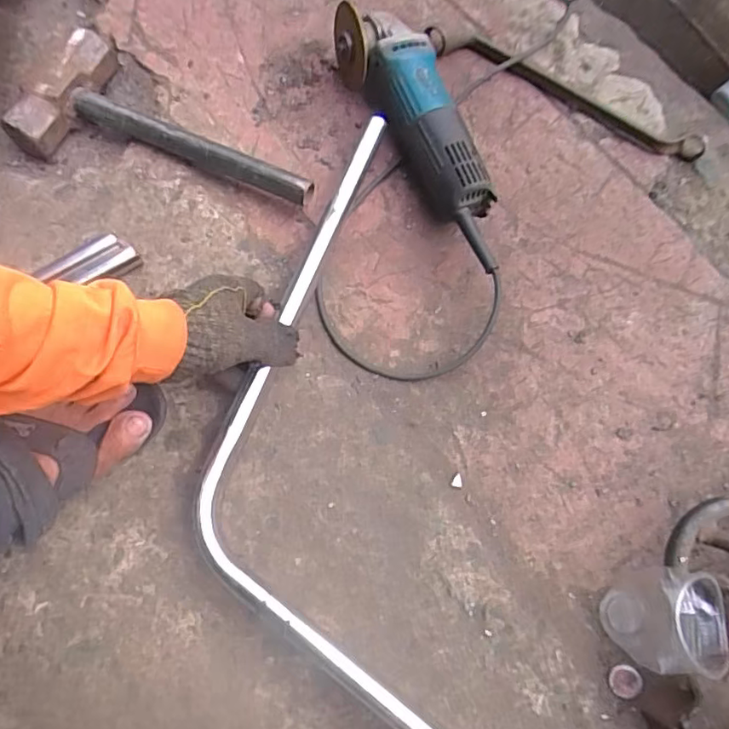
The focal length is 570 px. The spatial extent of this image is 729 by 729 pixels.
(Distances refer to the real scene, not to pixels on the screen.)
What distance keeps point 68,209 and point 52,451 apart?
0.27 m

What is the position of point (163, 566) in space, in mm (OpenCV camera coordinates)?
(-174, 175, 492)

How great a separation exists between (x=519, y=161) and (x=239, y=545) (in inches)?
18.79

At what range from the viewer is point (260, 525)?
50.4 centimetres

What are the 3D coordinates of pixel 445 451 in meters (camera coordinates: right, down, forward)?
(0.076, 0.081, 0.528)

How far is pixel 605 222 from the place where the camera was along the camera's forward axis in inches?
22.97

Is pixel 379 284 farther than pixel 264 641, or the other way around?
pixel 379 284

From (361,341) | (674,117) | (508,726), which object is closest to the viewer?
(508,726)

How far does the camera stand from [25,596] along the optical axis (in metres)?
0.48

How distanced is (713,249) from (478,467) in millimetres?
340

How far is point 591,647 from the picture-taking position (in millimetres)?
475

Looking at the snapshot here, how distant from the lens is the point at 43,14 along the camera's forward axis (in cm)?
68.2

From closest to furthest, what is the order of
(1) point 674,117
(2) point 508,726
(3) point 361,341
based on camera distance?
(2) point 508,726 → (3) point 361,341 → (1) point 674,117

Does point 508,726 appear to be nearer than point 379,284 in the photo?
Yes

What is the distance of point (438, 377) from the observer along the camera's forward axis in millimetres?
548

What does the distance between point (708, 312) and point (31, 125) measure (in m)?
0.71

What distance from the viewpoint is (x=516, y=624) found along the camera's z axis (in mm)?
480

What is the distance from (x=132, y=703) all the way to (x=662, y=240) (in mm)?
642

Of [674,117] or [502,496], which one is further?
[674,117]

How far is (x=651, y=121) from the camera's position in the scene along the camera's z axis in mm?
613

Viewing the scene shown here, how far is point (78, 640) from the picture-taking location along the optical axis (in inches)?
18.63

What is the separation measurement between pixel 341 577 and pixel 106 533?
0.689 feet

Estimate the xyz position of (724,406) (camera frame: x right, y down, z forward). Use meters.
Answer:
(0.339, 0.040, 0.535)
